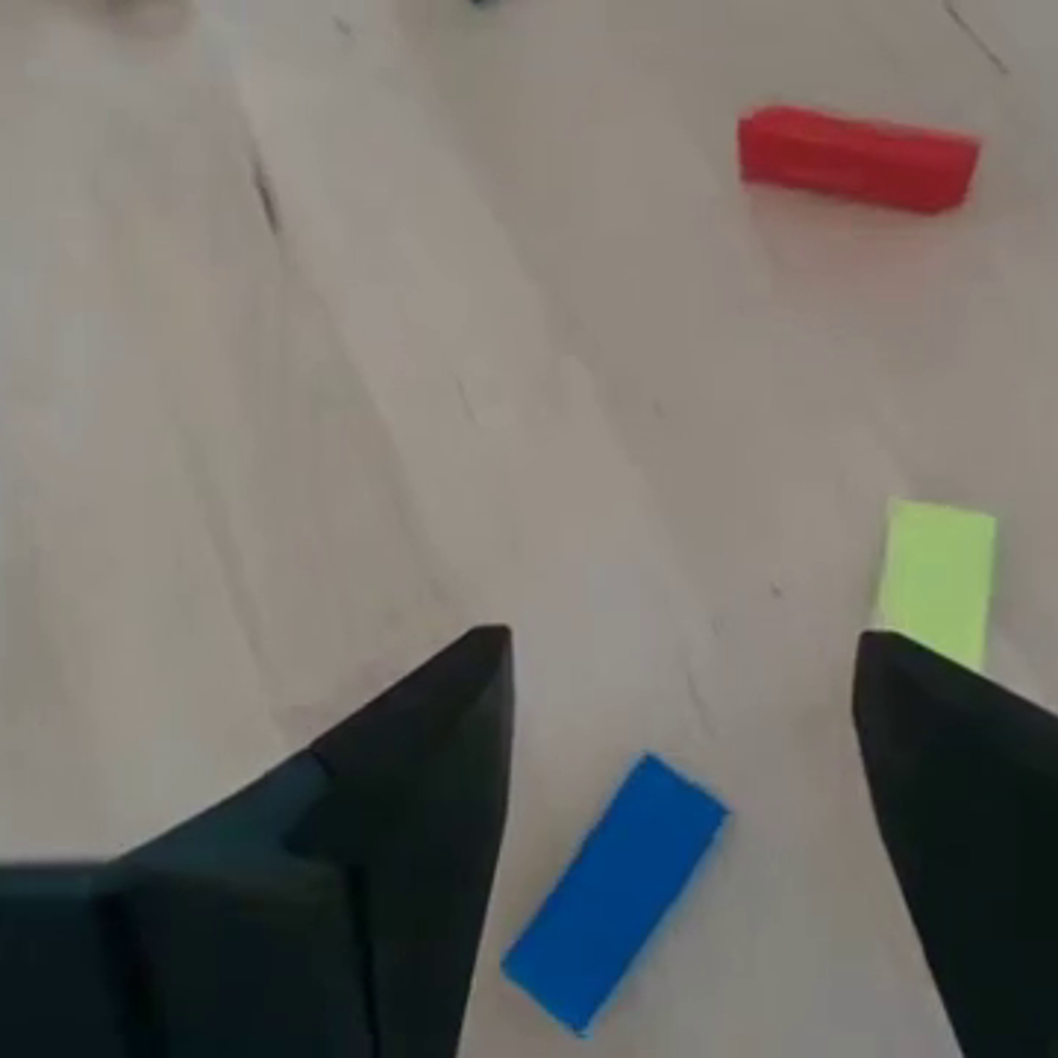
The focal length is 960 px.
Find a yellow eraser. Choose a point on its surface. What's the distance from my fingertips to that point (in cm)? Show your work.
Where the fingertips would meet: pixel (684, 686), depth ~ 10.9 cm
Yellow eraser: pixel (941, 577), depth ~ 18.5 cm
Forward = object depth - fingertip depth = 18.5 - 10.9 = 7.6 cm
Right of the fingertips ~ 5.7 cm
Down from the fingertips ~ -0.8 cm
Total distance = sqrt(forward**2 + right**2 + down**2) = sqrt(7.6**2 + 5.7**2 + (-0.8)**2) = 9.5 cm
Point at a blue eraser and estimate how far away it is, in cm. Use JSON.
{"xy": [618, 889], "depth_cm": 18.4}
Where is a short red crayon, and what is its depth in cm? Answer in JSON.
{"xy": [856, 157], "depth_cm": 20.4}
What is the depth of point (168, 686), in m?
0.217
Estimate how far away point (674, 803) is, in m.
0.187
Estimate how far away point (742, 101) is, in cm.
22.6
